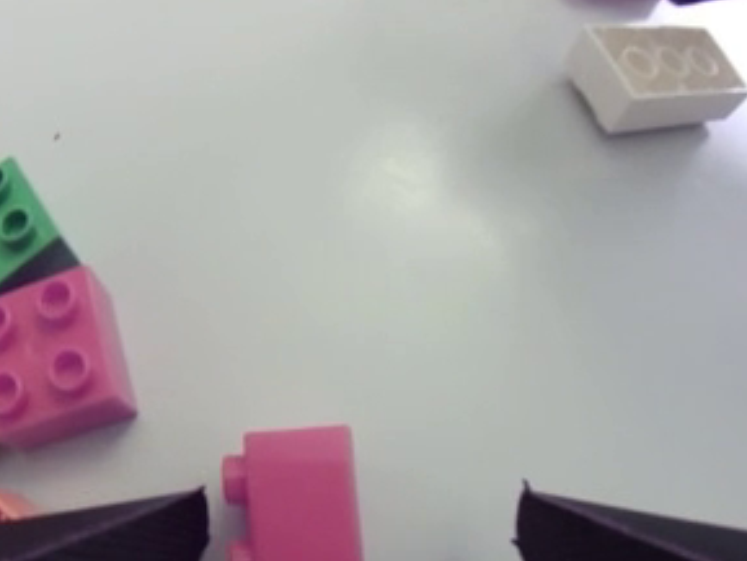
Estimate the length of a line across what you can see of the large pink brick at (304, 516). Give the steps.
Real size: about 1.9 cm
Edge pixels: (249, 522), (357, 512)
Apparent size = sqrt((357 - 249)^2 + (522 - 512)^2) = 108 px
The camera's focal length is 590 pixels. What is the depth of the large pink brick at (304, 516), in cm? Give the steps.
Distance = focal length * real size / apparent size = 590 * 1.9 / 108 = 10.4 cm
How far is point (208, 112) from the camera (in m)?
0.155
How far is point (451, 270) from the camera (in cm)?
14.9
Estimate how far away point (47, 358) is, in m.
0.111
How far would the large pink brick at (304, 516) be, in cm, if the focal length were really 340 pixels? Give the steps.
Distance = focal length * real size / apparent size = 340 * 1.9 / 108 = 6.0 cm
